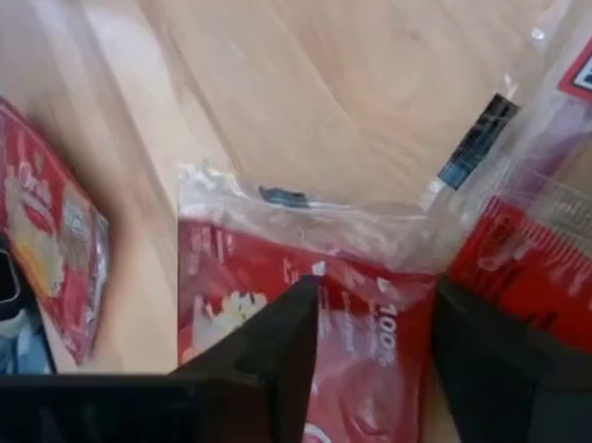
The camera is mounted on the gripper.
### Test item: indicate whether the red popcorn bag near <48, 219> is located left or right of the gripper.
left

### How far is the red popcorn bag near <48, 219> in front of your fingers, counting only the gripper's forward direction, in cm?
about 10.0 centimeters

